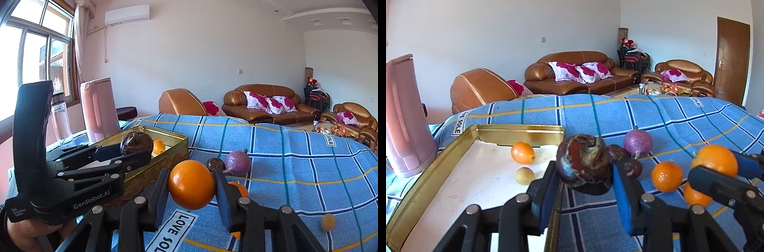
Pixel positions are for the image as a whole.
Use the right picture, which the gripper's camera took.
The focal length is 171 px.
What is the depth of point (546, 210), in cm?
7.7
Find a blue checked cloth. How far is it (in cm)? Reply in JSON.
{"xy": [687, 121], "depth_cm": 37.3}
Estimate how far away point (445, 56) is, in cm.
151.2
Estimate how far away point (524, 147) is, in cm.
25.5
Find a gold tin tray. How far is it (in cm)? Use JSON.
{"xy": [450, 149], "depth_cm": 21.8}
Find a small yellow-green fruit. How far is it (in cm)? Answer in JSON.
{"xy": [524, 175], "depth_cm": 21.4}
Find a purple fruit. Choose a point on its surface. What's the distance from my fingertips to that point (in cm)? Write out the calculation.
Where the fingertips would meet: at (585, 167), depth ≈ 13.1 cm
Purple fruit: at (637, 141), depth ≈ 27.0 cm
Ahead = object depth − fingertip depth = 27.0 − 13.1 = 13.9 cm
Right of the fingertips ≈ 8.5 cm
Down from the fingertips ≈ -0.4 cm
Total distance = √(ahead² + right² + down²) = √(13.9² + 8.5² + (-0.4)²) = 16.3 cm
